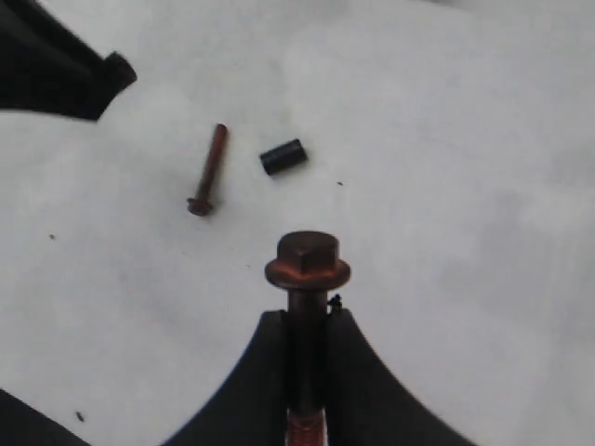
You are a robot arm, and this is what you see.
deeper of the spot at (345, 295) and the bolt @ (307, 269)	spot at (345, 295)
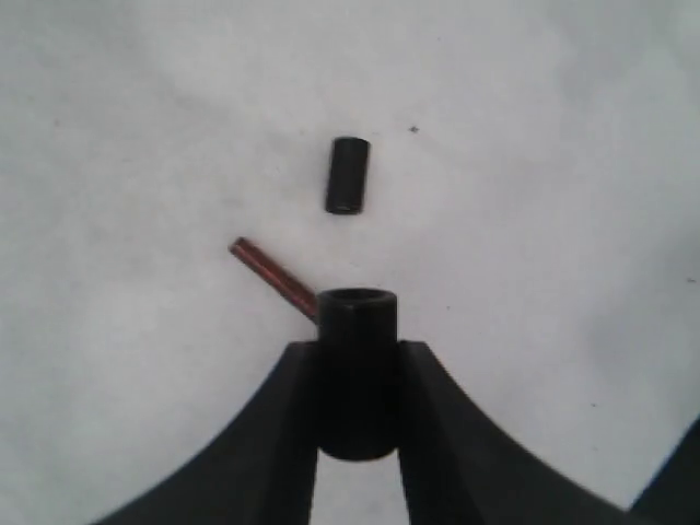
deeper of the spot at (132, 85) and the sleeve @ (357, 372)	spot at (132, 85)
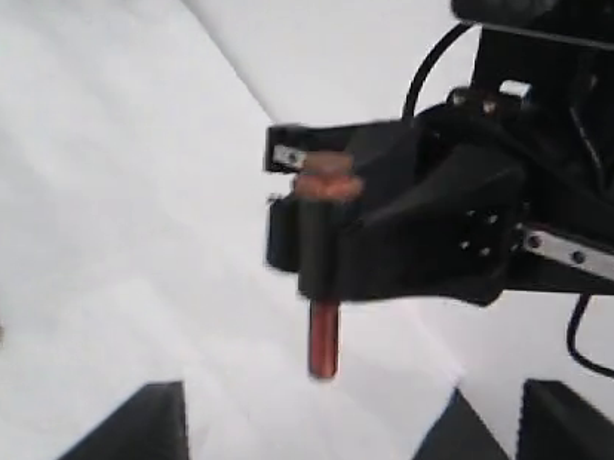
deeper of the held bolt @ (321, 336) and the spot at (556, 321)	spot at (556, 321)
